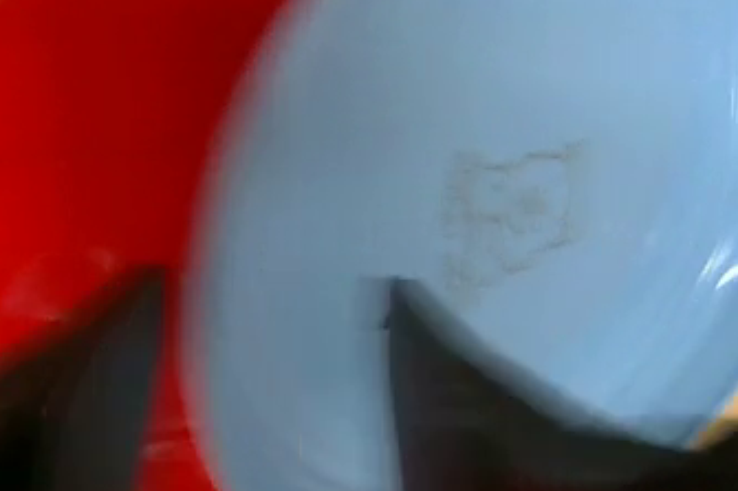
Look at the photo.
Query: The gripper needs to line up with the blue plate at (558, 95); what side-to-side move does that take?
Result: 0.070 m to the right
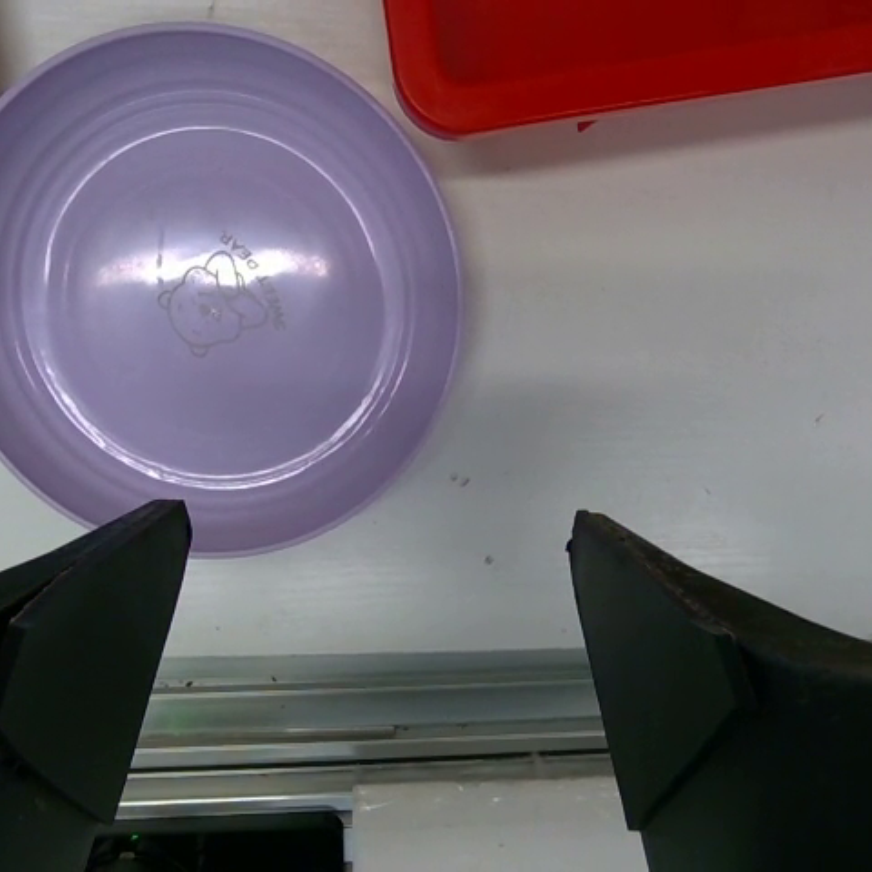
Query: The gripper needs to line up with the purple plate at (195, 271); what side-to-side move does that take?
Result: 0.079 m to the left
